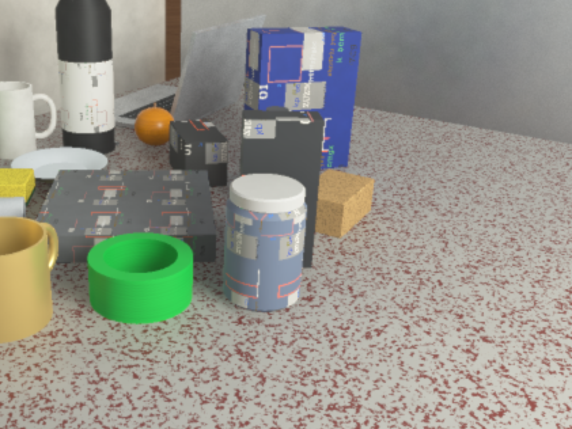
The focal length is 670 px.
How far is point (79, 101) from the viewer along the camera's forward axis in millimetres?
1041

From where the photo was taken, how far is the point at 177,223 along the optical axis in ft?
2.554

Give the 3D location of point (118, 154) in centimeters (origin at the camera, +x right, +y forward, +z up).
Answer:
(-28.2, 110.0, 10.2)

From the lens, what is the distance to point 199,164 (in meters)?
0.966

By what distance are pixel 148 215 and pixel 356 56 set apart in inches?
17.44

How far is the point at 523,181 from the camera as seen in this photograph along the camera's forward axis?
1103mm

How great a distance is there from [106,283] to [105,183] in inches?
10.88

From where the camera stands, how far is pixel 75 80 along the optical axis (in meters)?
1.028

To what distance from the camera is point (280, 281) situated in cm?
66.6

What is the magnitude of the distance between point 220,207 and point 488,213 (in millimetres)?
377

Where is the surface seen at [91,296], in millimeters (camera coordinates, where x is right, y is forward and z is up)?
(-196, 659, -83)

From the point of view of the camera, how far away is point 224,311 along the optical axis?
67.8 cm

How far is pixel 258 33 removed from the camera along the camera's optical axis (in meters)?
0.969

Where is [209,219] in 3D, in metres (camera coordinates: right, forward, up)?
(-0.092, 0.796, -0.006)

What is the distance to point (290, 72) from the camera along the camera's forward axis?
1.000 m
